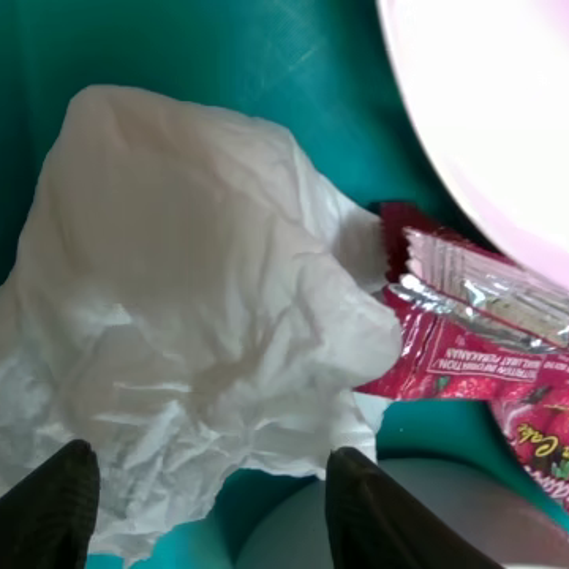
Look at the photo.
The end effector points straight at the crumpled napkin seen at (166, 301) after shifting 0.7 centimeters left and 3.2 centimeters up.
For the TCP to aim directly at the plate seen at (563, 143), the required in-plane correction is 7.1 centimeters right and 5.3 centimeters up.
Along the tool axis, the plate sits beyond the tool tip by 3.4 centimeters.
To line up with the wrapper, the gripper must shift right.
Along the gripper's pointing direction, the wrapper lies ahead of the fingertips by 2.5 centimeters.
